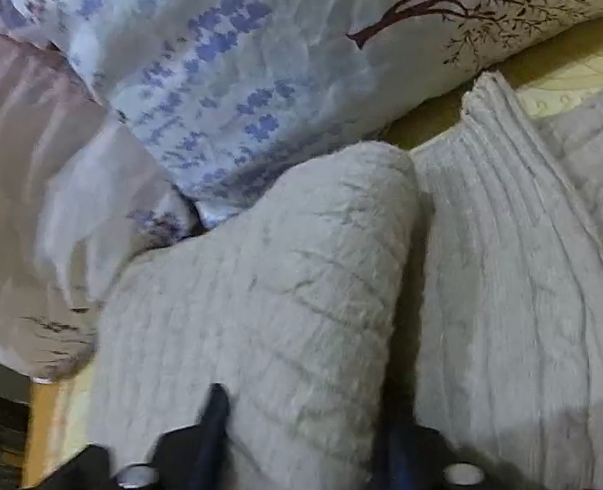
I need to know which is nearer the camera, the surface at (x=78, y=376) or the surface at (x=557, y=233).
the surface at (x=557, y=233)
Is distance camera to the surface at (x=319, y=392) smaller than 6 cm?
no
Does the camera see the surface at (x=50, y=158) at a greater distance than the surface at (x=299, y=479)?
yes
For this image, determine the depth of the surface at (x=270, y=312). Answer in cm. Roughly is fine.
11 cm
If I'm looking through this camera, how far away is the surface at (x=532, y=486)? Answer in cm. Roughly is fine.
7 cm
